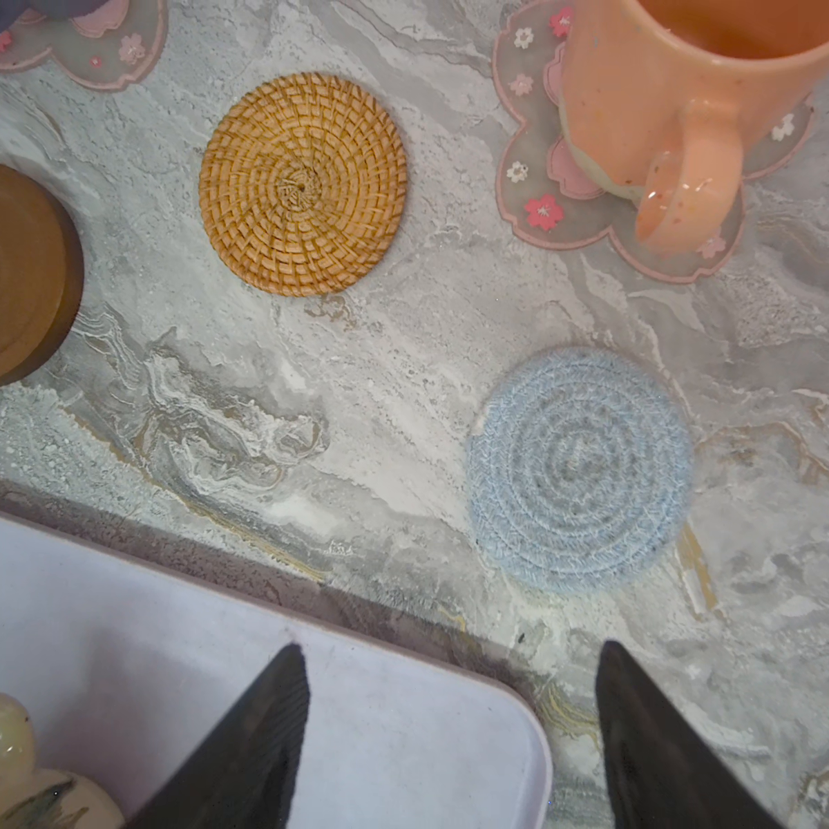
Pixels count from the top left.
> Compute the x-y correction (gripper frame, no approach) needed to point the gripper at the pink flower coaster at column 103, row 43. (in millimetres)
left 187, up 139
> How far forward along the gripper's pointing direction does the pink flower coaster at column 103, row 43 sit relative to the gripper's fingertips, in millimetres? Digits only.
242
